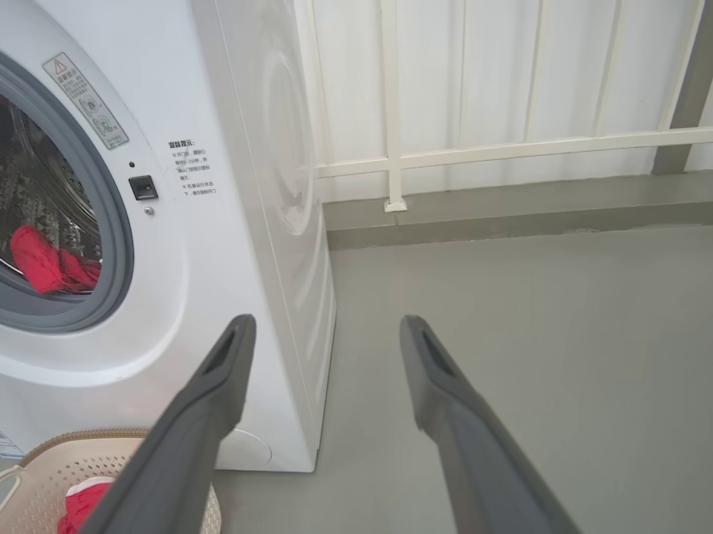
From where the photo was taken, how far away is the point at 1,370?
0.41 metres

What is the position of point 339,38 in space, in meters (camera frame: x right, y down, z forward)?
(-0.048, -0.620, 1.030)

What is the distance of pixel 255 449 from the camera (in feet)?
1.55

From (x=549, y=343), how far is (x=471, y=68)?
30.47 inches

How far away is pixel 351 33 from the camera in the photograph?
3.353 feet

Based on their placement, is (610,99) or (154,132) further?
(610,99)

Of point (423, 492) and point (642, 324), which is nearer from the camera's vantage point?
point (423, 492)

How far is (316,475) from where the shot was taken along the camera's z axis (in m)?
0.52

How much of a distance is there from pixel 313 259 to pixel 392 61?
0.69 metres

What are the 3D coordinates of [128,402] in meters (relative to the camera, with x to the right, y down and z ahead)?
(-0.298, 0.177, 0.431)

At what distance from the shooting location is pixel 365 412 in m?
0.61

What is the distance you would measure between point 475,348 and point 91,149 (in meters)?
0.69

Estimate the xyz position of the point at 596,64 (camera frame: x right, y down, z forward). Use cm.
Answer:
(65.5, -55.7, 109.1)

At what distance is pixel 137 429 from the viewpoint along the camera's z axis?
44.8 cm

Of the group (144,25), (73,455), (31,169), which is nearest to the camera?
(144,25)

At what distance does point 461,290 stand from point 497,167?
558 millimetres

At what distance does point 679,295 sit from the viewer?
812 millimetres

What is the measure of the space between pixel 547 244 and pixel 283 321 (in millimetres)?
911

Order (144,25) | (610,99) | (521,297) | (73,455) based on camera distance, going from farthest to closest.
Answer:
(610,99), (521,297), (73,455), (144,25)

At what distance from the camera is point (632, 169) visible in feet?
4.04

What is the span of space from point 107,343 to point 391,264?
0.78 meters

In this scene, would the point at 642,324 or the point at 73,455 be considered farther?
the point at 642,324

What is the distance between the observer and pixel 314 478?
0.51 metres
